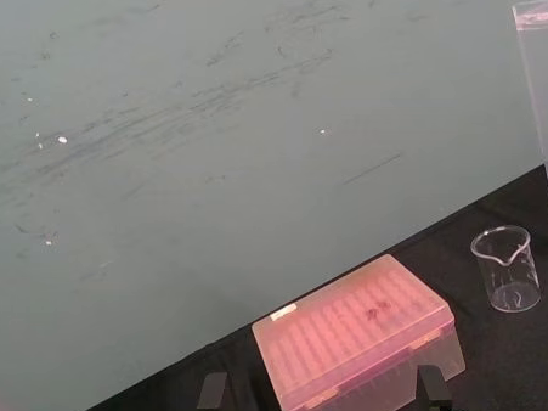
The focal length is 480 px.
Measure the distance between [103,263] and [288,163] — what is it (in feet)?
0.919

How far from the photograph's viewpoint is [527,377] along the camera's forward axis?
0.908 ft

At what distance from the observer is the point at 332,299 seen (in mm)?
352

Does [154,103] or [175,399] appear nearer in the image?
[175,399]

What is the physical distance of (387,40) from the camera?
25.77 inches

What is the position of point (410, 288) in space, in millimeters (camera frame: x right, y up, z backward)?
(90, -55, -314)

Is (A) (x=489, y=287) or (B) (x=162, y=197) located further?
(B) (x=162, y=197)

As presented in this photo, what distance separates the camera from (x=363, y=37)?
25.39 inches

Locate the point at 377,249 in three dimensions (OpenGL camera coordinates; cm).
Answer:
(16.0, -6.9, -74.0)

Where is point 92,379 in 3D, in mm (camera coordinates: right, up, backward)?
(-257, -249, -702)

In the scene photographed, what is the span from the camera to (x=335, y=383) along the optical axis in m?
0.284

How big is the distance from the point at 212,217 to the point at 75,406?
34.0 centimetres

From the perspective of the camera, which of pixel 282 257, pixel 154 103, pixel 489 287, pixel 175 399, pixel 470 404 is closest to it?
pixel 470 404

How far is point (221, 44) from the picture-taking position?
1.981 feet

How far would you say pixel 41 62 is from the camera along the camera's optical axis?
0.563m

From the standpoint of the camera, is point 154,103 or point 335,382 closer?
point 335,382

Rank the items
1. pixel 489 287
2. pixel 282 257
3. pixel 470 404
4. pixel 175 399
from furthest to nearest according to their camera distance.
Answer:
1. pixel 282 257
2. pixel 175 399
3. pixel 489 287
4. pixel 470 404

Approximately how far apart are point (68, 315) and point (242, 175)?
29.9cm

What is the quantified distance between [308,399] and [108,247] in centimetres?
43.7

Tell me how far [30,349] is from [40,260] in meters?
0.133

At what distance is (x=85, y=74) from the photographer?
0.577 m

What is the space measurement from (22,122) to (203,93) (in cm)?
21.2

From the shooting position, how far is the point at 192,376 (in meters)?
0.449
